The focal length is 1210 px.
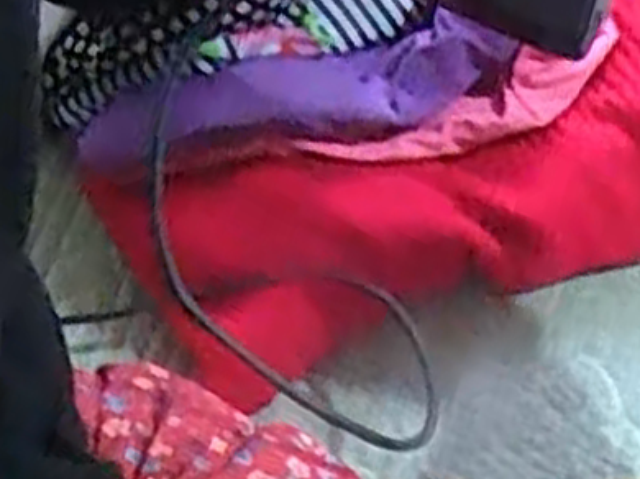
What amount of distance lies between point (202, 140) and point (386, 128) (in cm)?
8.9

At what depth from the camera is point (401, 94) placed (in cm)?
58.9

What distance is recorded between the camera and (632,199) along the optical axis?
58.5 cm

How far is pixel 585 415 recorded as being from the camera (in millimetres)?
568

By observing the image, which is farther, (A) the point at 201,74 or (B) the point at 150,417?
(A) the point at 201,74

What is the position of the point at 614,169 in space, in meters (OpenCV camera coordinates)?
(0.144, -0.034, 0.587)

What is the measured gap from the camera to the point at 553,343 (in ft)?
1.95

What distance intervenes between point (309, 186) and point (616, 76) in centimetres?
16.3

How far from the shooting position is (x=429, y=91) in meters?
0.59

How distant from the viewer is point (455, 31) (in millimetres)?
579

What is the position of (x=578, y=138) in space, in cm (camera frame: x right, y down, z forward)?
(12.7, -5.0, 58.9)

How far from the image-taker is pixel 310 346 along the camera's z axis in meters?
0.56

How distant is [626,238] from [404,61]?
0.14 meters

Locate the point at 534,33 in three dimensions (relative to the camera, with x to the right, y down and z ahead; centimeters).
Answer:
(6.9, -6.7, 38.8)

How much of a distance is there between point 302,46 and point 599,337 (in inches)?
8.17

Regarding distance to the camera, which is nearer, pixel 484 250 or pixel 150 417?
pixel 150 417

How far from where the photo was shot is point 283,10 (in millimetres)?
597

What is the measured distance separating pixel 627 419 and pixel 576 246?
0.09 m

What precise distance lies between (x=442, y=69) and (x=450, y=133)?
3.2cm

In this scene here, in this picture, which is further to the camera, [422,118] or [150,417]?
[422,118]

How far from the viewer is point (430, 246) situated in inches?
22.28
